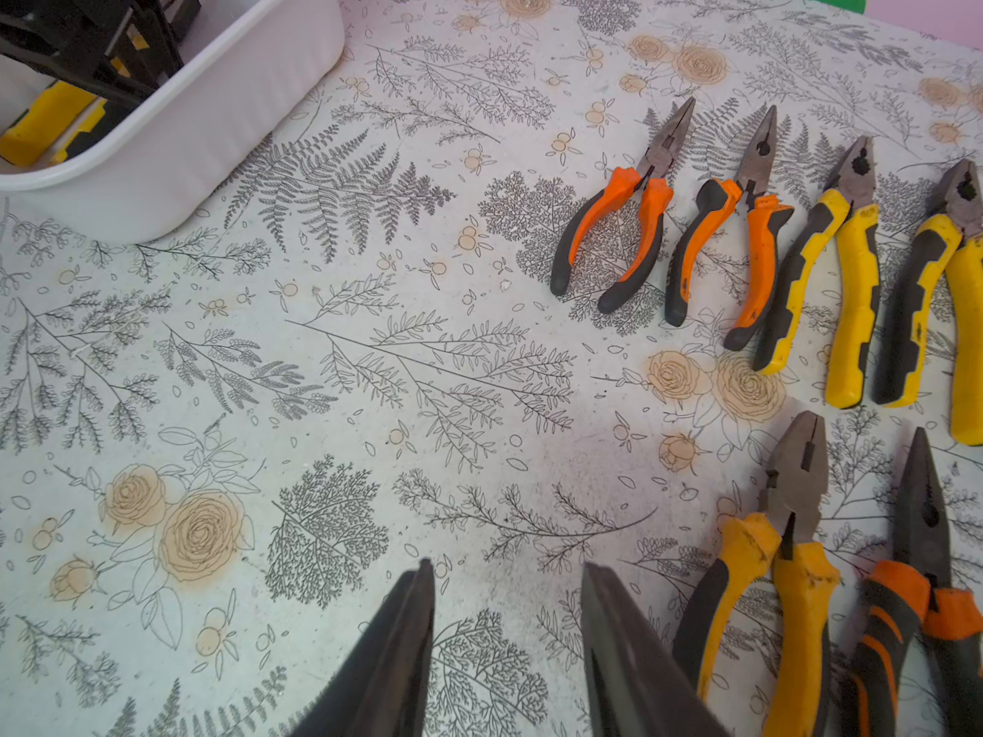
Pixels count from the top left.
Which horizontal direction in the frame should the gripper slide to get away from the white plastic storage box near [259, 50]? right
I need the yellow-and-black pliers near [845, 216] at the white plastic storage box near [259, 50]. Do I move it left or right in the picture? left
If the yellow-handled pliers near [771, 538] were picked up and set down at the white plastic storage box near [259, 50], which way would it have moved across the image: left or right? left
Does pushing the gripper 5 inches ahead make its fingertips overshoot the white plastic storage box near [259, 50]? No
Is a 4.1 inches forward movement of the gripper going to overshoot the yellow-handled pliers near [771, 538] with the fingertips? Yes
